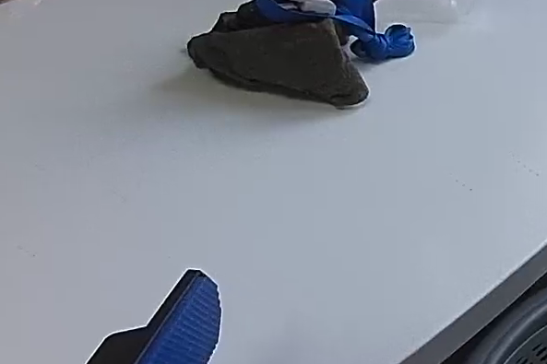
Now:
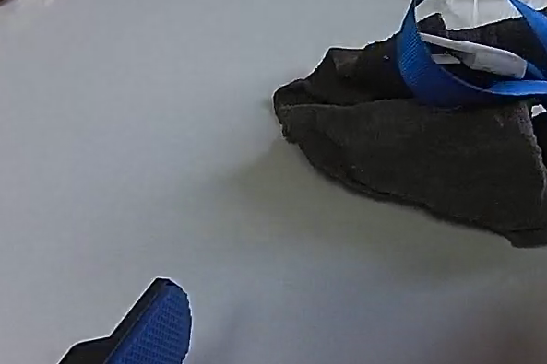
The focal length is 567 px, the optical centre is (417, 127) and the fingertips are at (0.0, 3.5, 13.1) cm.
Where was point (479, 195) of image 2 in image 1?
[306, 72]
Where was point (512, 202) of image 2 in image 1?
[327, 74]
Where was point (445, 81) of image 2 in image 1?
[285, 13]
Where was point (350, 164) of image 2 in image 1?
[231, 63]
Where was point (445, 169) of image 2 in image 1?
[284, 58]
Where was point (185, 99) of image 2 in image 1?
[134, 50]
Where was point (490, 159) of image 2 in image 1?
[308, 48]
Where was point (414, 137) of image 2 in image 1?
[264, 39]
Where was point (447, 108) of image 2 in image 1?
[284, 23]
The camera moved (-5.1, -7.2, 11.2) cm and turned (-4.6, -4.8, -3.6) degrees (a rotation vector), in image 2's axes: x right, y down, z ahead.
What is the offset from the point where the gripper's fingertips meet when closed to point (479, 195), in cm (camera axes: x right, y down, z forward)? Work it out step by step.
In image 1: (306, 72)
Lens distortion: small
Without the rotation = (306, 72) rotated by (4.6, 4.8, 3.6) degrees = (359, 21)
Disparity in y = 21 − 195 = -174 px
Pixels from centre = 21 − 127 = -106 px
Depth = (focal length × move down − pixels from centre × move ahead) / disparity = (567 × (-7.2) − (-106) × 11.2) / (-174) = (-4082.4 − (-1187.2)) / (-174) = -2895.2 / (-174) = 16.6 cm
Right of the camera = (x − centre x) × depth / focal length = (479 − 417) × 16.6 / 567 = 1.8 cm
Down from the camera = (y − centre y) × depth / focal length = (195 − 127) × 16.6 / 567 = 2.0 cm
From the fingertips = (right, down, depth) − fingertips = (1.8, 2.0, 16.6) − (0.0, 3.5, 13.1) = (1.8, -1.5, 3.5) cm
Would closing now pinch that exact spot? no
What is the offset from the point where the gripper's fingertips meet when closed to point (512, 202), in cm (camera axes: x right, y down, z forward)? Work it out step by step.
In image 1: (327, 74)
Lens distortion: small
Without the rotation = (327, 74) rotated by (4.6, 4.8, 3.6) degrees = (379, 24)
Disparity in y = 24 − 202 = -178 px
Pixels from centre = 24 − 127 = -103 px
Depth = (focal length × move down − pixels from centre × move ahead) / disparity = (567 × (-7.2) − (-103) × 11.2) / (-178) = (-4082.4 − (-1153.6)) / (-178) = -2928.8 / (-178) = 16.5 cm
Right of the camera = (x − centre x) × depth / focal length = (512 − 417) × 16.5 / 567 = 2.8 cm
Down from the camera = (y − centre y) × depth / focal length = (202 − 127) × 16.5 / 567 = 2.2 cm
From the fingertips = (right, down, depth) − fingertips = (2.8, 2.2, 16.5) − (0.0, 3.5, 13.1) = (2.8, -1.3, 3.4) cm
Would closing now pinch that exact spot? no
